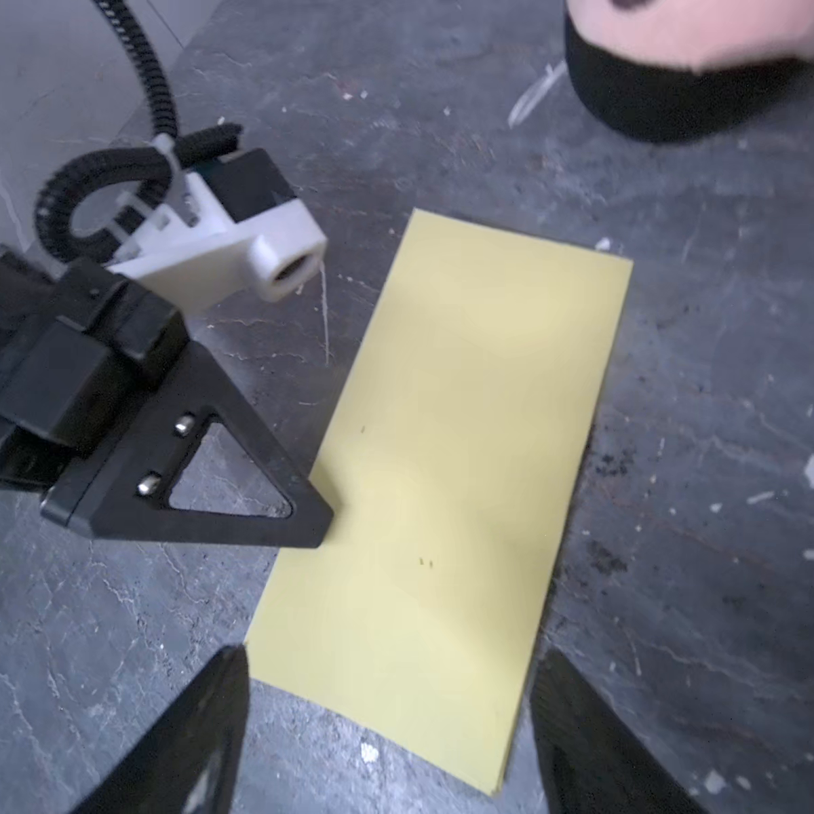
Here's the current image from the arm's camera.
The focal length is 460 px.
**Question:** Would a 20 cm advance of the gripper push its fingertips past the spot where they're even with the plush doll located at (683, 56)? True or false?
**Answer:** True.

**Question:** gripper stays still: does the plush doll located at (683, 56) need to go right to line up with it? True or false?
**Answer:** False.

